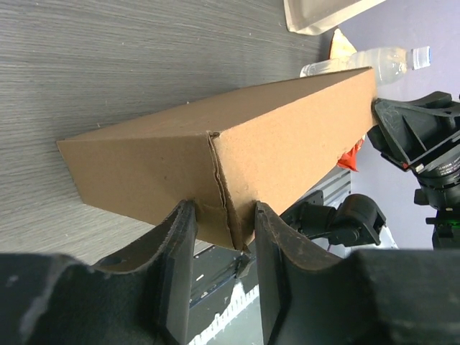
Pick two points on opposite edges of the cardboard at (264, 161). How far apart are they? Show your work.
Physical size ~ 24.4 cm
Opposite edges: (102, 208), (362, 134)
Size in the image = sqrt((362 - 102)**2 + (208 - 134)**2) = 270 px
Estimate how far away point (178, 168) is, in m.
0.142
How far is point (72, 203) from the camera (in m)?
0.247
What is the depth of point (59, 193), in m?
0.239
